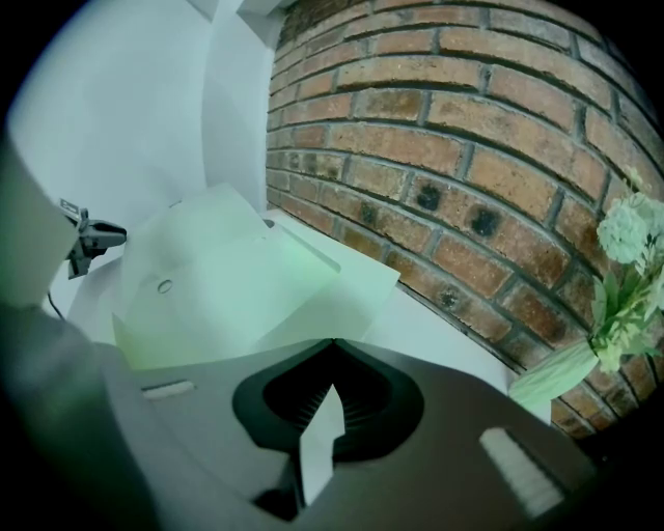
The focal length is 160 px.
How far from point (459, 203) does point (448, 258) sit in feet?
0.246

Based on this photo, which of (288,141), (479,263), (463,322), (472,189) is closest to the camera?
(472,189)

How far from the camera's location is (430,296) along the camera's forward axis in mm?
226

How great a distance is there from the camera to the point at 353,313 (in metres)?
0.149

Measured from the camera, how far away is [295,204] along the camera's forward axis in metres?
0.407

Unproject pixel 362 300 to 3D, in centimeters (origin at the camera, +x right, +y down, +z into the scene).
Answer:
(3.0, 3.8, 15.8)

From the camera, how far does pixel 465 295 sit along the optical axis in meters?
0.183

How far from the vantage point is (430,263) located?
0.211 m

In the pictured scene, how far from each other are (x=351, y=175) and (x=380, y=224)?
102 millimetres

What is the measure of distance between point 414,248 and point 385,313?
10.8cm

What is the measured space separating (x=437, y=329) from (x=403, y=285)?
9.0cm

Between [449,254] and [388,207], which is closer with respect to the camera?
[449,254]

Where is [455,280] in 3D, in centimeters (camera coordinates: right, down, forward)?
(17.4, 2.4, 18.9)

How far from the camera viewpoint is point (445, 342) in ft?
0.597

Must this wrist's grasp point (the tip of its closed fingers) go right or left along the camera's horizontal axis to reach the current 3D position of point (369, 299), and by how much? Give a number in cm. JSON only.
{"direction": "right", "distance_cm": 4.5}

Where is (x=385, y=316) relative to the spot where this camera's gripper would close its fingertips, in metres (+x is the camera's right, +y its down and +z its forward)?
(0.082, 0.024, 0.107)

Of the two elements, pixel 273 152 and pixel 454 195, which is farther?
pixel 273 152

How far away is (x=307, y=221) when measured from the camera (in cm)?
39.2

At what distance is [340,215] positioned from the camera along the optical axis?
30.5 cm

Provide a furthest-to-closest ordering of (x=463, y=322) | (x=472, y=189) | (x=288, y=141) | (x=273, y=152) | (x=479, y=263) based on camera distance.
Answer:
1. (x=273, y=152)
2. (x=288, y=141)
3. (x=463, y=322)
4. (x=479, y=263)
5. (x=472, y=189)

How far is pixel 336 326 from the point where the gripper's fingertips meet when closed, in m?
0.036

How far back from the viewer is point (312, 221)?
0.377m

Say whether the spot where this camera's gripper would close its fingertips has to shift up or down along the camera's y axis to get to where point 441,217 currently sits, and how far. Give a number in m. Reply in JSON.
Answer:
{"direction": "up", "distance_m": 0.114}

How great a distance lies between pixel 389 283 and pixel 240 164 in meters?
0.552

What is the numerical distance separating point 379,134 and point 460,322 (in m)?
0.316

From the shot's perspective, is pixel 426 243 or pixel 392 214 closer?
pixel 426 243

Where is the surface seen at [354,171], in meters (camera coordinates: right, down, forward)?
(0.036, -0.160, 0.247)
